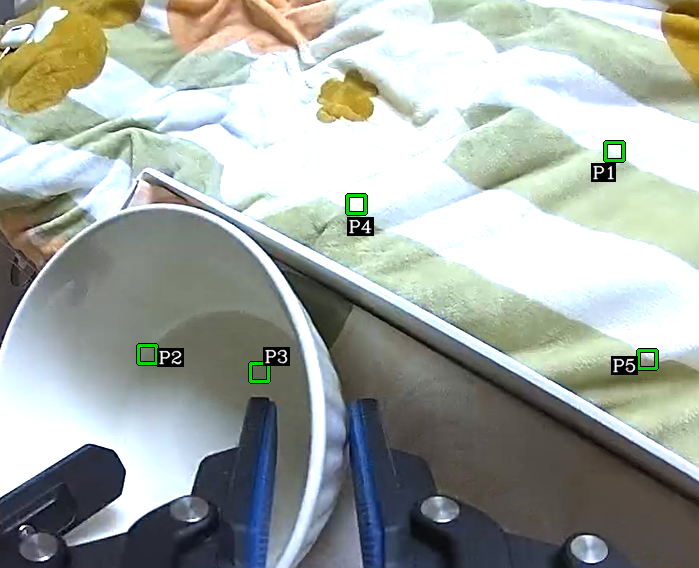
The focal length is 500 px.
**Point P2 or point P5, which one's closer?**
It's point P2.

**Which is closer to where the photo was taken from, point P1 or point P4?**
Point P1.

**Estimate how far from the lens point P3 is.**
About 15.0 centimeters.

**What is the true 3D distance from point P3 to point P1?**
About 31.9 centimeters, straight-line.

